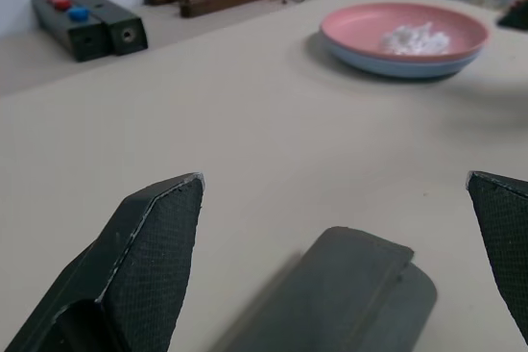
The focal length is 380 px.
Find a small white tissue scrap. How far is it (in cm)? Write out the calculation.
Pixel: (408, 39)
Opposite edges: (383, 38), (449, 38)
Size in the image = 449 - 383 = 66 px
Actual size: about 7.7 cm
Depth = focal length * actual size / size in the image = 380 * 7.7 / 66 = 44.3 cm
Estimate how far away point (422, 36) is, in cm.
43.5
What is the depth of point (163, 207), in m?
0.078
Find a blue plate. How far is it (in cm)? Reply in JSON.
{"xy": [403, 69], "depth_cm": 39.0}
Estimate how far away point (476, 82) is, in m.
0.406
